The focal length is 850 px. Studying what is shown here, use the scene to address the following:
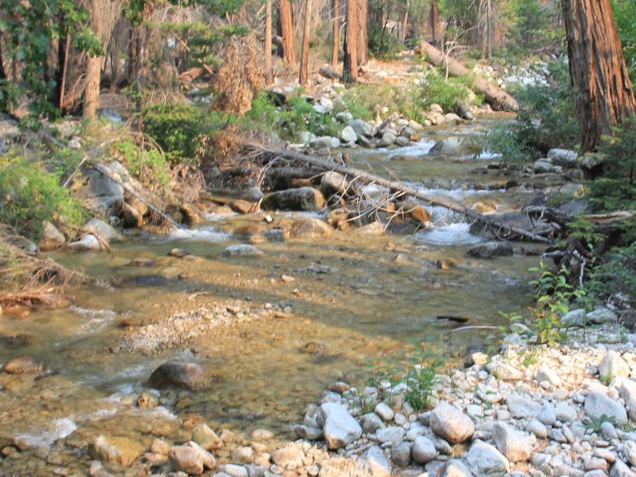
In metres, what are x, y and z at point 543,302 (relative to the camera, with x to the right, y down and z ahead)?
(1.89, 0.54, 6.99)

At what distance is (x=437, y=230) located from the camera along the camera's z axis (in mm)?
10659

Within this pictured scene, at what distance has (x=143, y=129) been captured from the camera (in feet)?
41.8

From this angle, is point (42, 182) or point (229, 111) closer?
point (42, 182)

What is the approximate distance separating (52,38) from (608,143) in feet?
17.8

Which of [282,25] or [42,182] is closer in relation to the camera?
[42,182]

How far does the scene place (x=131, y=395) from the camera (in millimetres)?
5987

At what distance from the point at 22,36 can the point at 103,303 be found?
2768mm

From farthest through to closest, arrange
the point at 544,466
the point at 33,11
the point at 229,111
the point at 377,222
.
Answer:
1. the point at 229,111
2. the point at 377,222
3. the point at 33,11
4. the point at 544,466

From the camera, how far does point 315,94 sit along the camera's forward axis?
20415 millimetres

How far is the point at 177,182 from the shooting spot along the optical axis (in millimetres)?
12300

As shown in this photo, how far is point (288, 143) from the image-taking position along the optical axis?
1456cm

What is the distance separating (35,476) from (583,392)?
10.5 ft

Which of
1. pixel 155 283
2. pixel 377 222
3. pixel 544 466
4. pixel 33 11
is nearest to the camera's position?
pixel 544 466

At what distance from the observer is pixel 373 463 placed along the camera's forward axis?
464cm

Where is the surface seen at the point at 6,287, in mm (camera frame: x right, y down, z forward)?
(-2847, 447, 8160)

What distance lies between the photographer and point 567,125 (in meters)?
11.9

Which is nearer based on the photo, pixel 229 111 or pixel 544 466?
pixel 544 466

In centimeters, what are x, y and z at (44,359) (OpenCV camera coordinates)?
(-208, 92, 676)

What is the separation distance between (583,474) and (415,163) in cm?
1084

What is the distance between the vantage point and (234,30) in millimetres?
13453

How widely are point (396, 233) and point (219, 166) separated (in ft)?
12.3

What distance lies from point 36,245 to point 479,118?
14018 millimetres
